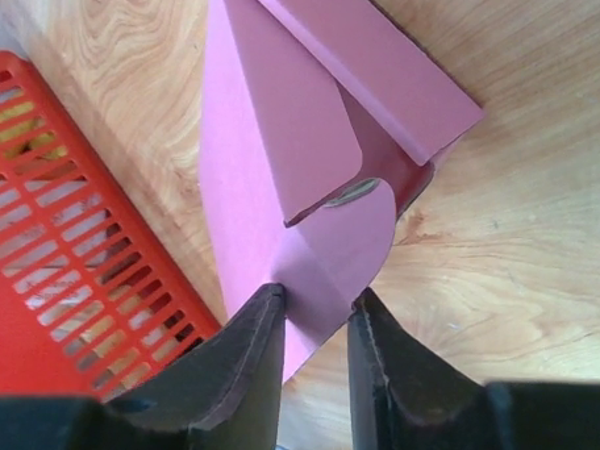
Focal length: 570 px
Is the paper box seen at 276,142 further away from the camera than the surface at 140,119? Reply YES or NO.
NO.
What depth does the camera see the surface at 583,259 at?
The distance from the camera to the surface at 583,259 is 14.8 cm.
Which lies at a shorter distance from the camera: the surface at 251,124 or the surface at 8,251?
The nearer to the camera, of the surface at 251,124 and the surface at 8,251, is the surface at 251,124.
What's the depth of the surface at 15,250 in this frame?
From where the picture was taken, the surface at 15,250 is about 42.9 cm away.
